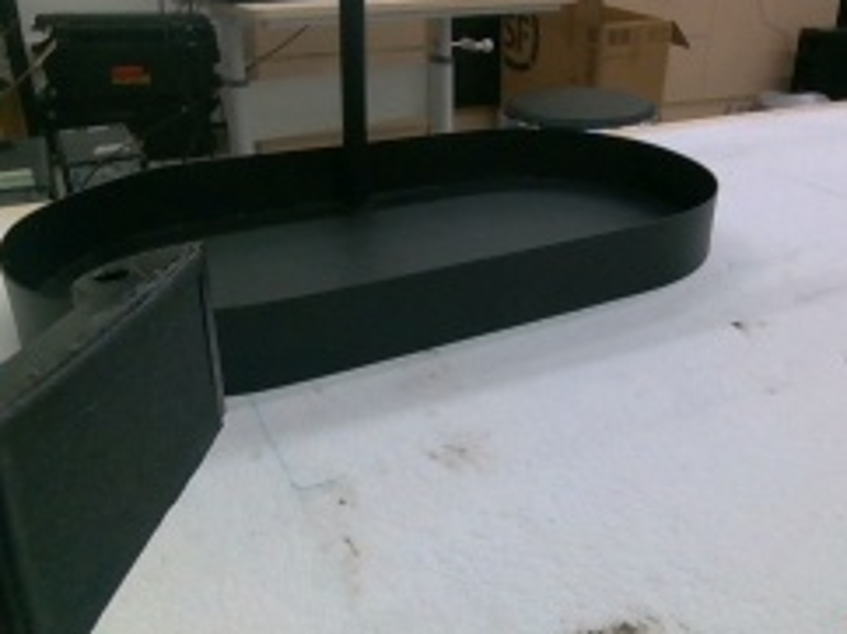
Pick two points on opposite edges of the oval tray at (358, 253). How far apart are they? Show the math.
Physical size ≈ 25.5 cm
Edges: (10, 304), (711, 216)
Apparent size = √((711 - 10)² + (304 - 216)²) = 707 px
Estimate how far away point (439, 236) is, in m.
0.36
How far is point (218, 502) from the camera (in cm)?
19.0
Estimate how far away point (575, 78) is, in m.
2.42
